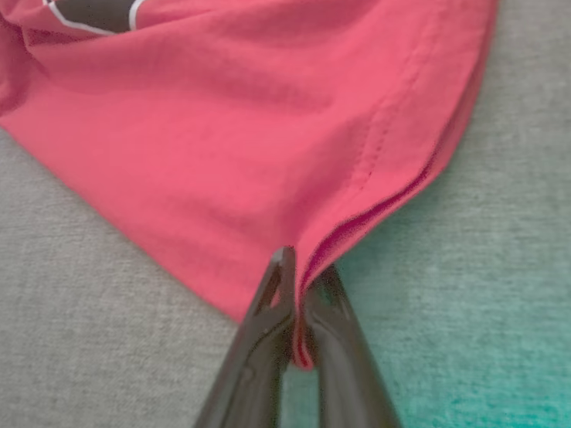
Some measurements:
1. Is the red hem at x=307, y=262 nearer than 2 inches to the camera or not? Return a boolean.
False
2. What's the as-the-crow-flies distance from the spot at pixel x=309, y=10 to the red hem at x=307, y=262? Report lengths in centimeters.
9.0 centimeters.
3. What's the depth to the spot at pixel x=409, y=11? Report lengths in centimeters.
11.8 centimeters.
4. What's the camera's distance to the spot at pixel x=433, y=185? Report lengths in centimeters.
9.9 centimeters.
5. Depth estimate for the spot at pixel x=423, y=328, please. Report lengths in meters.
0.084 meters.
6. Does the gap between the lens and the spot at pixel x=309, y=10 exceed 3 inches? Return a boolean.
True
